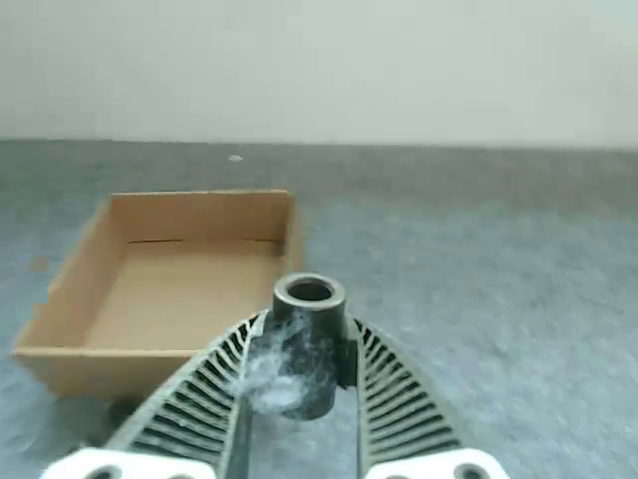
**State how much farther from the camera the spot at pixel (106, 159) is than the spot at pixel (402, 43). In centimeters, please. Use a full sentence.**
The difference in camera distance, the spot at pixel (106, 159) minus the spot at pixel (402, 43), is 9.1 cm.

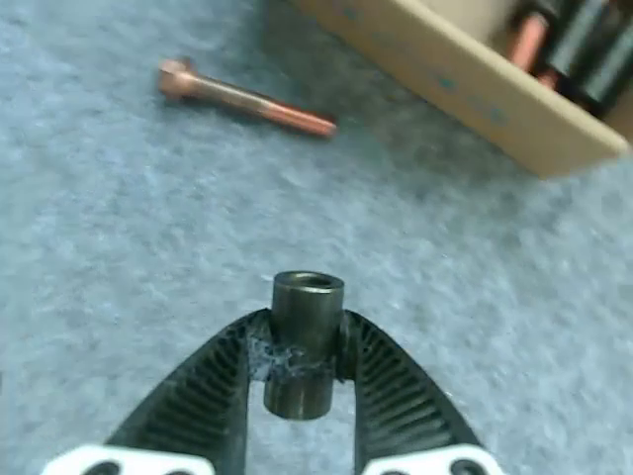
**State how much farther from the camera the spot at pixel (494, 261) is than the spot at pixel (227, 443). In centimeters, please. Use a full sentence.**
The difference in camera distance, the spot at pixel (494, 261) minus the spot at pixel (227, 443), is 10.7 cm.

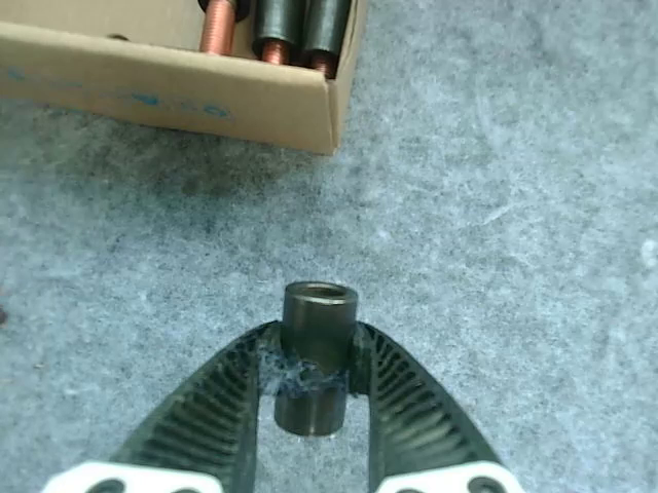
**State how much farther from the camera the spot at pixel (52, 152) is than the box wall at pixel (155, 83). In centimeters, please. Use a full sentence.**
The difference in camera distance, the spot at pixel (52, 152) minus the box wall at pixel (155, 83), is 3.6 cm.

